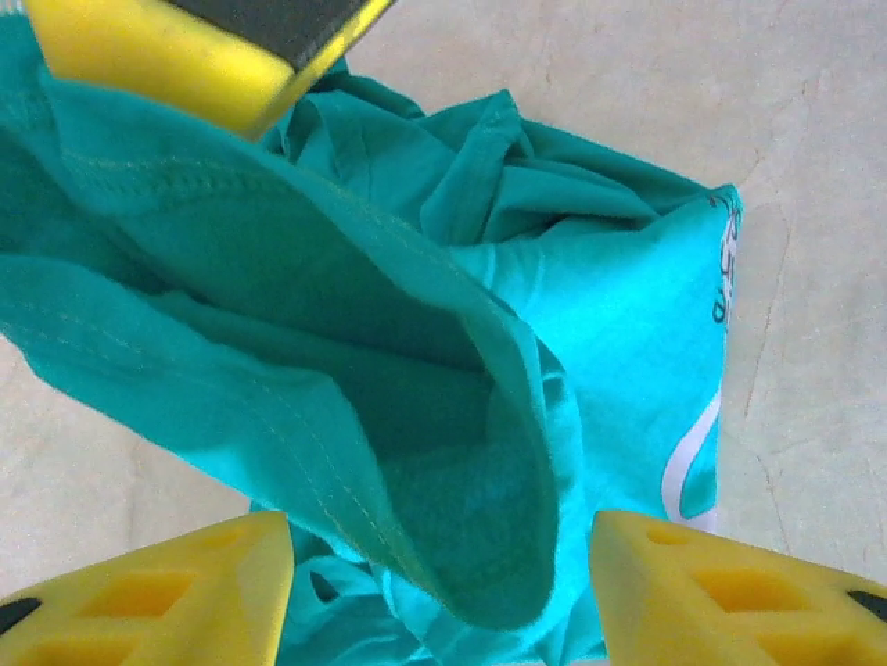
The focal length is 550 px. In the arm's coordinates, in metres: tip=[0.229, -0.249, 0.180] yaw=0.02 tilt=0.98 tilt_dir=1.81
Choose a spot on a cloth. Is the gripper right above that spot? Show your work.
Cloth: pixel (693, 465)
Spot straight below the gripper: (554, 590)
Offset right in the picture ~ 0.062 m
Offset up in the picture ~ 0.043 m
Picture right, in the arm's axes = (cos(yaw), sin(yaw)) = (cos(0.02), sin(0.02)) = (1.000, 0.020)
Picture up, in the arm's axes = (-sin(yaw), cos(yaw)) = (-0.020, 1.000)
Move = offset right * picture right + offset up * picture up = 0.062 * (1.000, 0.020) + 0.043 * (-0.020, 1.000) = (0.061, 0.044) m
Target = tip + move = (0.229, -0.249) + (0.061, 0.044) = (0.290, -0.205) m
Length of the move = sqrt(0.061**2 + 0.044**2) = 0.075 m
Lined up (within 0.02 m)? 0.075 >= 0.02, so no
